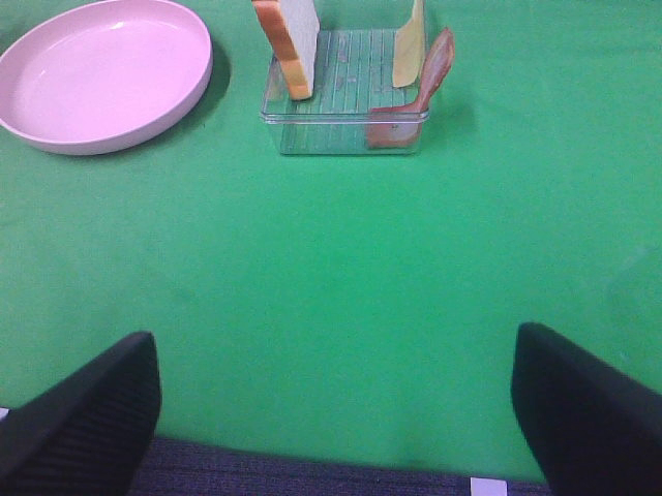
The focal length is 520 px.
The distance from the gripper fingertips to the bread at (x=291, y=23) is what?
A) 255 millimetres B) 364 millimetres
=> B
